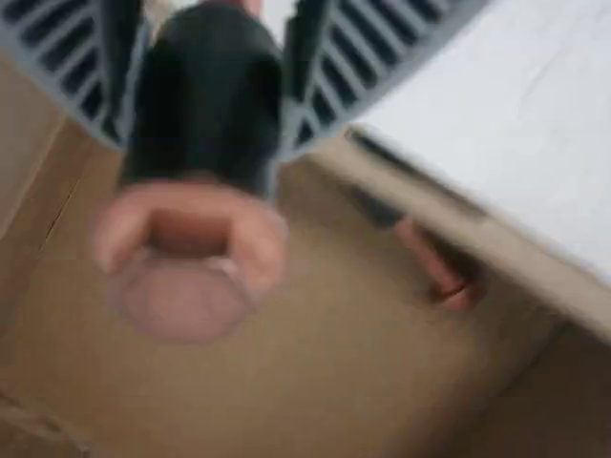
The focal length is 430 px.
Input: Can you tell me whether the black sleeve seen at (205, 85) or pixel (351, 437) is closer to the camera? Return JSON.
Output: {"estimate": "black sleeve seen at (205, 85)"}
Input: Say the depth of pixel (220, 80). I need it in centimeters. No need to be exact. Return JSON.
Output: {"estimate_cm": 8}
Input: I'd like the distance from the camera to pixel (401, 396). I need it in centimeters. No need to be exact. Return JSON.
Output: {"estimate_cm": 25}
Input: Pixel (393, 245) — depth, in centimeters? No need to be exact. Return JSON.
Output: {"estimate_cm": 26}
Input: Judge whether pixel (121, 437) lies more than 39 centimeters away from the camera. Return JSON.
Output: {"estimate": false}
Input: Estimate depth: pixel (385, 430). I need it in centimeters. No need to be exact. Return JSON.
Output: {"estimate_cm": 24}
